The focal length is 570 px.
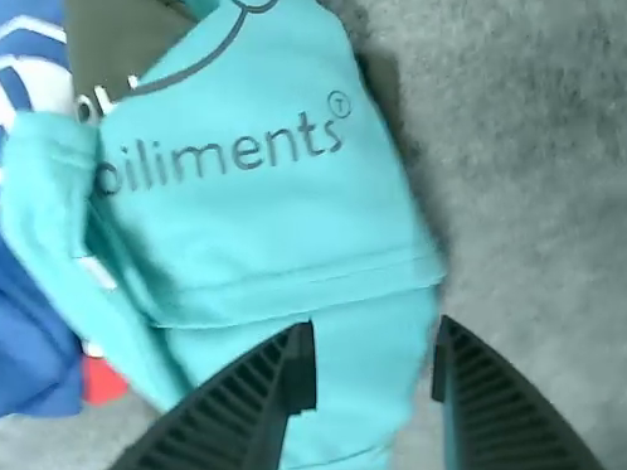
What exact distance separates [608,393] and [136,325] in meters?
0.204

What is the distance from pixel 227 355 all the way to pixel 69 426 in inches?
5.65

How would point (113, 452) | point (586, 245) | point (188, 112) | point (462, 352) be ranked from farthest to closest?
point (113, 452) → point (586, 245) → point (188, 112) → point (462, 352)

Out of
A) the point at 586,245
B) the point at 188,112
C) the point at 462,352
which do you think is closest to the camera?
the point at 462,352

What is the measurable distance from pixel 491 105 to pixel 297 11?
3.80 inches

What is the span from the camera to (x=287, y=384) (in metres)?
0.118

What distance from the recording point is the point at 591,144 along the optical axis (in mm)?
247

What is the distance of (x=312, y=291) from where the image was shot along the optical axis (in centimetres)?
22.3

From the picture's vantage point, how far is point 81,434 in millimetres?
317

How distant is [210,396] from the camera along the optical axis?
104 mm

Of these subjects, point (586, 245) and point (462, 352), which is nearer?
point (462, 352)

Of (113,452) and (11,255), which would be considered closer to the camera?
(11,255)

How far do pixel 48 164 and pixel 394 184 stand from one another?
5.13 inches

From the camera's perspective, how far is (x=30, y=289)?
0.869ft

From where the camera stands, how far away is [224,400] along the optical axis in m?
0.103

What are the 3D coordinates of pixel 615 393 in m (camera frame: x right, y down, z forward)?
(0.134, 0.071, 0.246)

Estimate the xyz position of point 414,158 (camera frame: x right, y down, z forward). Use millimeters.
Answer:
(48, -36, 267)

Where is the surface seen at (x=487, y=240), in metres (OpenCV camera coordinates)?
(0.081, 0.002, 0.259)

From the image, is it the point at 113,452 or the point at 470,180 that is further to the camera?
the point at 113,452

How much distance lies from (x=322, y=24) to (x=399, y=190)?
7.5cm

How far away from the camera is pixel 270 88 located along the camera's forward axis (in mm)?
224

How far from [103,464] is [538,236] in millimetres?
256

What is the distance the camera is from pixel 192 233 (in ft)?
0.741
